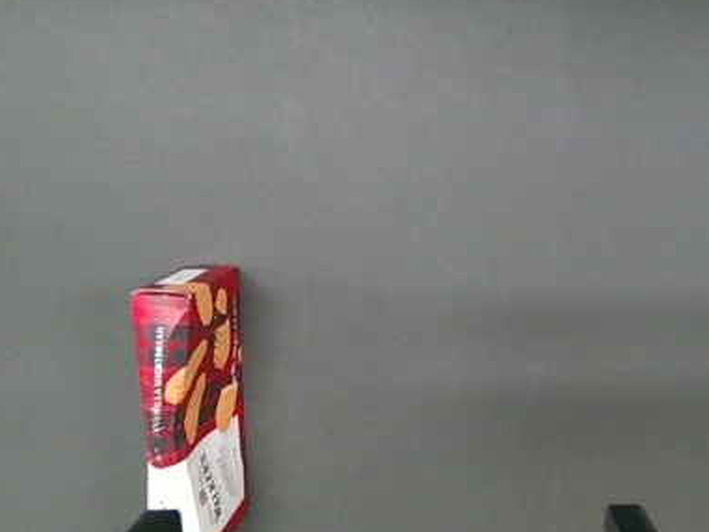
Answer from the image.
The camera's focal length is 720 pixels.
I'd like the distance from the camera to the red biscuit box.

19.1 in

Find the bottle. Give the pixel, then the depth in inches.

not in the image

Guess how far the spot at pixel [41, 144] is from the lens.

22.0 in

